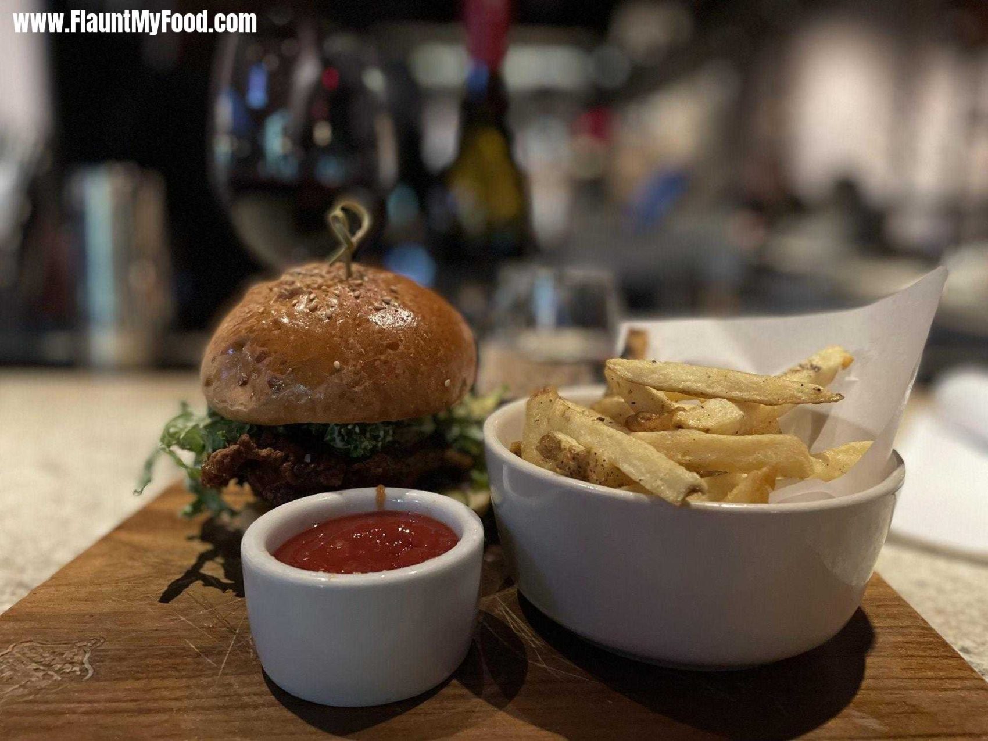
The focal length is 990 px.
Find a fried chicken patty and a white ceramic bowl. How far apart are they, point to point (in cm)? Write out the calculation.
Fried chicken patty: pixel (322, 465), depth ≈ 37.9 cm
White ceramic bowl: pixel (683, 560), depth ≈ 29.4 cm
Difference across the image ≈ 12.4 cm
Depth difference = 37.9 - 29.4 = 8.5 cm
Distance = sqrt(difference across the image^2 + depth difference^2) = sqrt(12.4^2 + 8.5^2) = 15.0 cm
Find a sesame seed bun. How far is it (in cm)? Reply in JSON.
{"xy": [338, 350], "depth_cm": 35.9}
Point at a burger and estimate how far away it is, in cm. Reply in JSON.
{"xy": [332, 393], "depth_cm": 35.6}
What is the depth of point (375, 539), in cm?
32.3
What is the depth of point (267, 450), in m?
0.374
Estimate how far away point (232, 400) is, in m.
0.363
